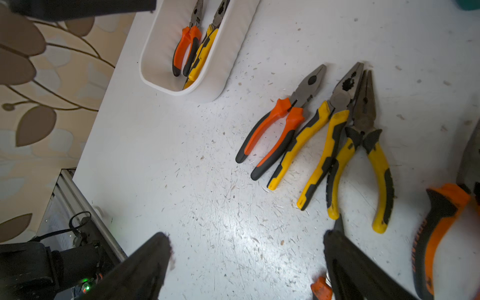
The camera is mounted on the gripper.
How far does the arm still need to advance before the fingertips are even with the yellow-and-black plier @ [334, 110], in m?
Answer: about 0.135 m
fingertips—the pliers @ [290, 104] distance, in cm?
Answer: about 16.9 cm
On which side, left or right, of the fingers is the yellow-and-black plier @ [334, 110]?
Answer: right
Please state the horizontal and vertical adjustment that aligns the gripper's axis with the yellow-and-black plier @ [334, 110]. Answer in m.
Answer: 0.106 m to the right / 0.034 m up
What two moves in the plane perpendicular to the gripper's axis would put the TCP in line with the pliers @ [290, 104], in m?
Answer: 0.059 m to the right / 0.036 m up
